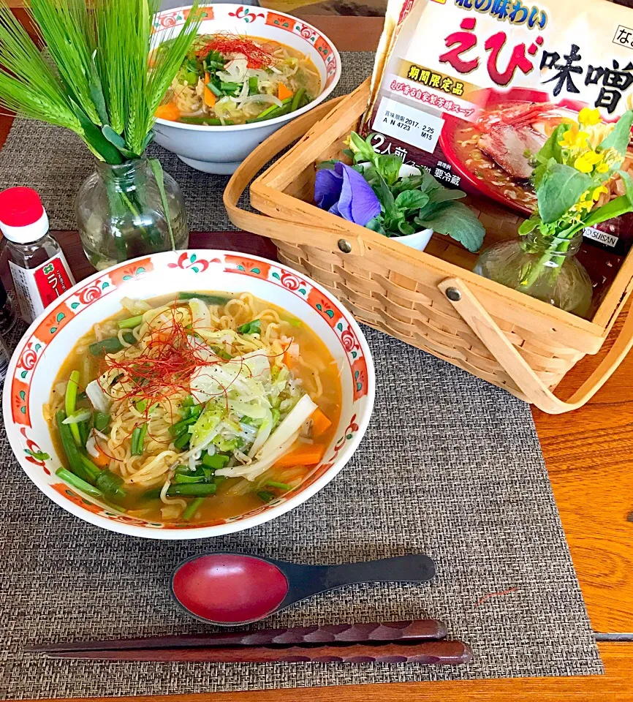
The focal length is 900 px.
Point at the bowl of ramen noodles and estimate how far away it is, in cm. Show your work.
Pixel: (239, 81)
Edge pixels: (156, 138), (318, 30)
Span in the image = sqrt((318 - 156)^2 + (138 - 30)^2) = 195 px
Actual span: about 16.9 cm
Depth = focal length * actual span / span in the image = 900 * 16.9 / 195 = 78.0 cm
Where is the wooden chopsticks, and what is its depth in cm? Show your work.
Pixel: (282, 645)
Edge pixels: (30, 648), (465, 645)
Span in the image = sqrt((465 - 30)^2 + (648 - 645)^2) = 435 px
Actual span: about 24.6 cm
Depth = focal length * actual span / span in the image = 900 * 24.6 / 435 = 50.9 cm
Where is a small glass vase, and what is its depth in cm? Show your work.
Pixel: (540, 269)
Edge pixels: (483, 251), (591, 287)
Span in the image = sqrt((591 - 483)^2 + (287 - 251)^2) = 114 px
Actual span: about 7.4 cm
Depth = focal length * actual span / span in the image = 900 * 7.4 / 114 = 58.4 cm
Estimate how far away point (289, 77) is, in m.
0.81
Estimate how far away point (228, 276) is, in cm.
63.0
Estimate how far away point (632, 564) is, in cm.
55.5
